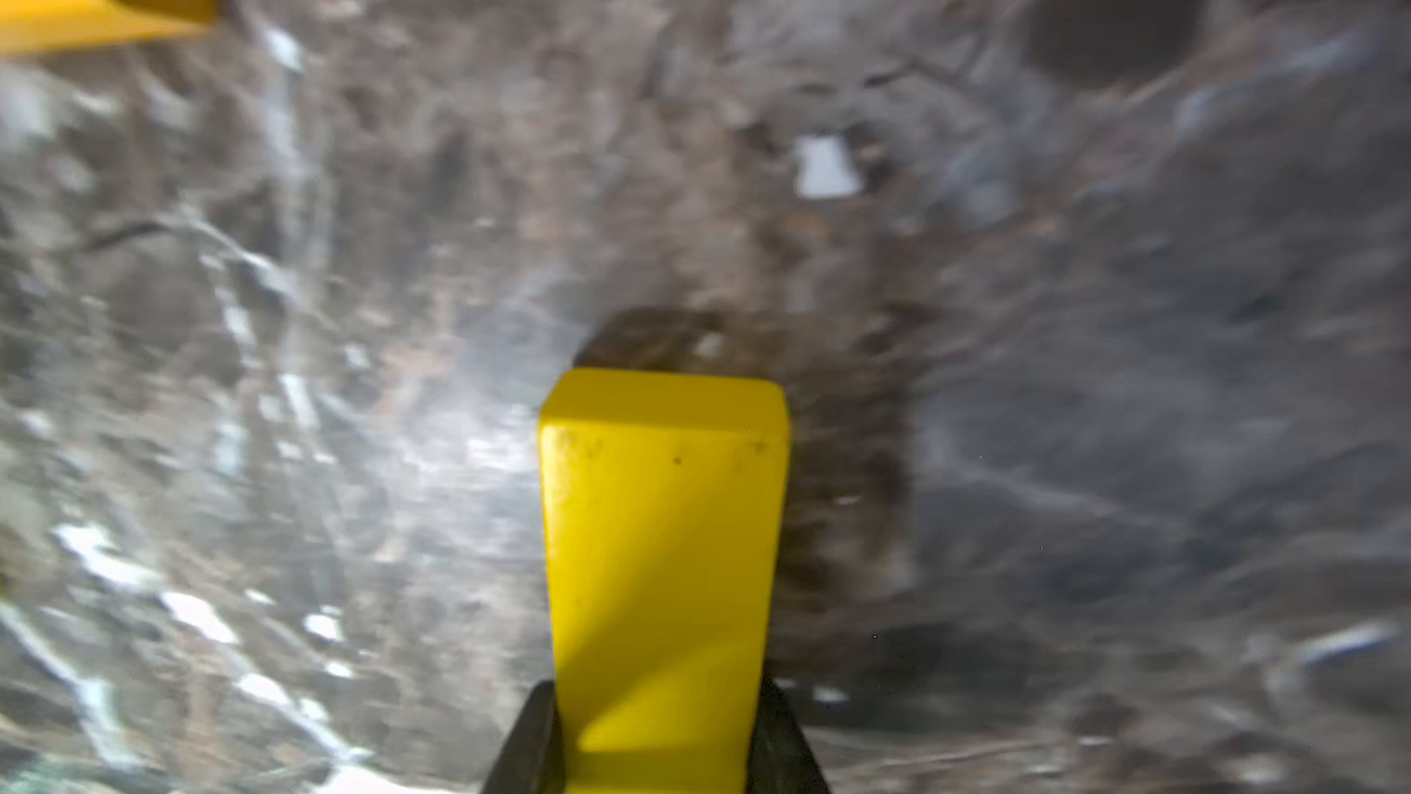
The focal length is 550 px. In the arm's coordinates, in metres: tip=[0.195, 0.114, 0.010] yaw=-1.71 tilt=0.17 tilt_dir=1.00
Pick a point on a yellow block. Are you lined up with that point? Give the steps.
Yellow block: pixel (662, 537)
Where the gripper would land: (651, 702)
Offset right in the image ≈ 0.002 m
Offset up in the image ≈ 0.042 m
Image right, in the arm's axes = (cos(yaw), sin(yaw)) = (cos(-1.71), sin(-1.71)) = (-0.139, -0.990)
Image up, in the arm's axes = (-sin(yaw), cos(yaw)) = (0.990, -0.139)
Move = offset right * image right + offset up * image up = 0.002 * (-0.139, -0.990) + 0.042 * (0.990, -0.139) = (0.041, -0.008) m
Goal = tip + move = (0.195, 0.114) + (0.041, -0.008) = (0.236, 0.106) m
Distance to move = sqrt(0.041^2 + (-0.008)^2) = 0.042 m
Lined up (within 0.02 m)? 0.042 >= 0.02, so no
